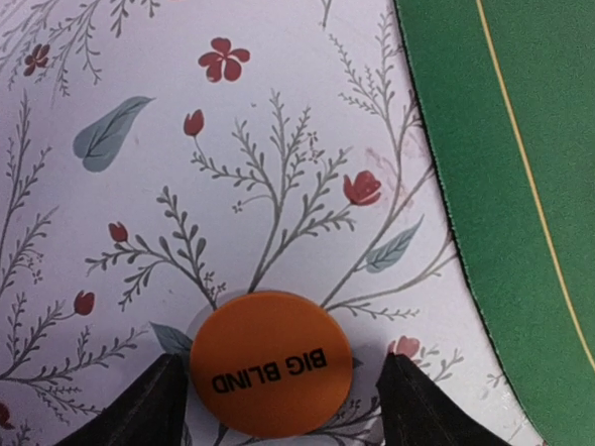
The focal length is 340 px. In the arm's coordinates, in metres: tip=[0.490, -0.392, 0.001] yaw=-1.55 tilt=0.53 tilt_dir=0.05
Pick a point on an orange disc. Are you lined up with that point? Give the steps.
Orange disc: pixel (270, 367)
Going straight down, the gripper lands at: (283, 373)
Offset right in the image ≈ -0.004 m
Offset up in the image ≈ 0.003 m
Image right, in the arm's axes = (cos(yaw), sin(yaw)) = (cos(-1.55), sin(-1.55)) = (0.021, -1.000)
Image up, in the arm's axes = (-sin(yaw), cos(yaw)) = (1.000, 0.021)
Move = offset right × image right + offset up × image up = -0.004 × (0.021, -1.000) + 0.003 × (1.000, 0.021) = (0.003, 0.004) m
Target = tip + move = (0.490, -0.392) + (0.003, 0.004) = (0.493, -0.388) m
Distance to move = √(0.003² + 0.004²) = 0.005 m
Lined up (within 0.02 m)? 0.005 < 0.02, so yes
